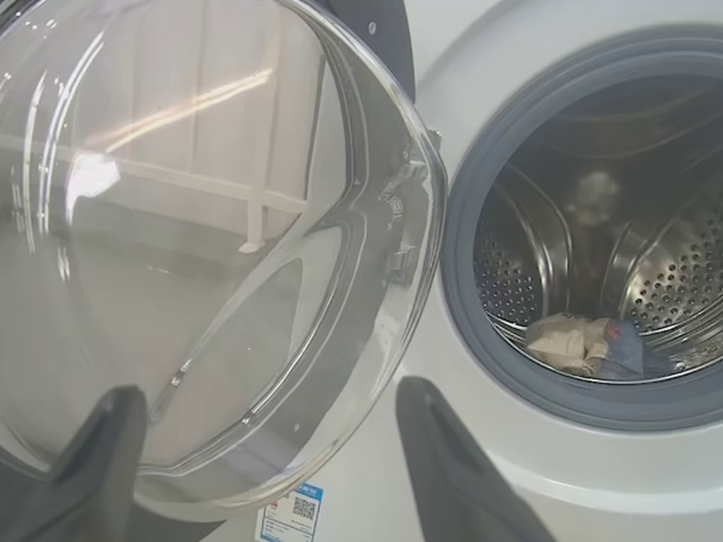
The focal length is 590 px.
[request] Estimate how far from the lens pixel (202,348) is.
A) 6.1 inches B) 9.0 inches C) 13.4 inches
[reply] C
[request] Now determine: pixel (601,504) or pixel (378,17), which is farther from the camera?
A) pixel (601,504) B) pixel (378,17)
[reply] A
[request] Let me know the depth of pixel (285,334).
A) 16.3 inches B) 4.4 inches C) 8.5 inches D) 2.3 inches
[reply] A
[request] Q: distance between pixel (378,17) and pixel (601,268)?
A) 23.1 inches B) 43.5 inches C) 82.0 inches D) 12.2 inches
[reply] A
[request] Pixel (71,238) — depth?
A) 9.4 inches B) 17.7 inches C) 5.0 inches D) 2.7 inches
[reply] A
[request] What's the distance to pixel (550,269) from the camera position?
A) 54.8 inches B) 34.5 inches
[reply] B
